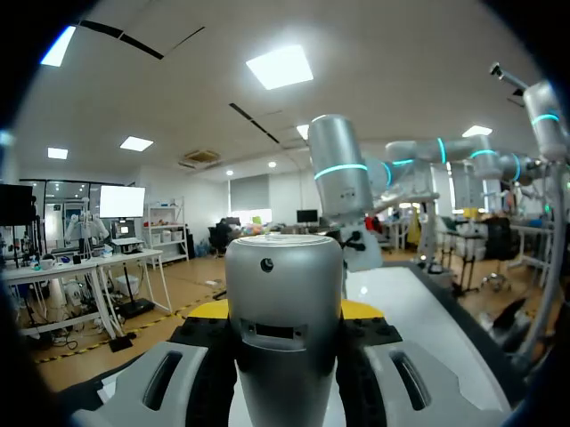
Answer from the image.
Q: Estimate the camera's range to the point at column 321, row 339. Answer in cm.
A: 7 cm.
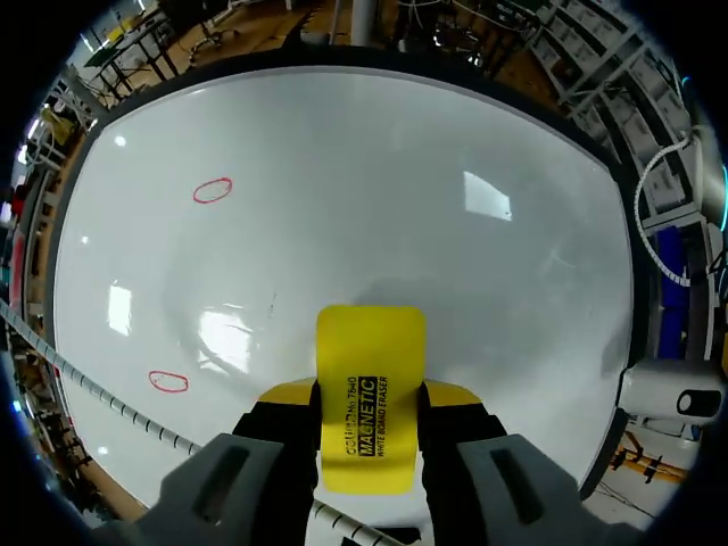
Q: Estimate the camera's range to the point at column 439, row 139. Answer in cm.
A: 17 cm.
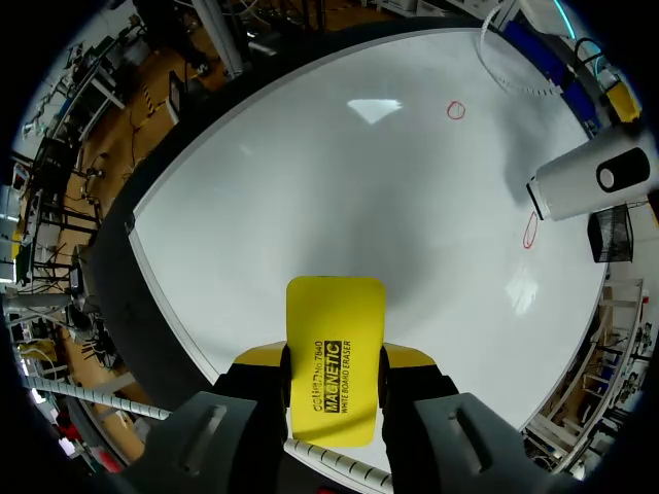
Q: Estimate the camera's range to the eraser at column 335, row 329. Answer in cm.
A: 9 cm.
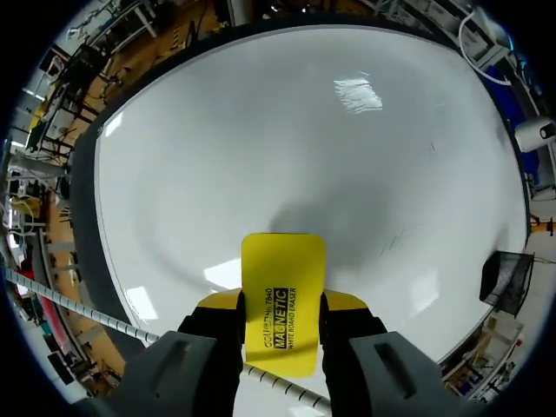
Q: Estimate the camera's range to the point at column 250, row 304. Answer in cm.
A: 9 cm.
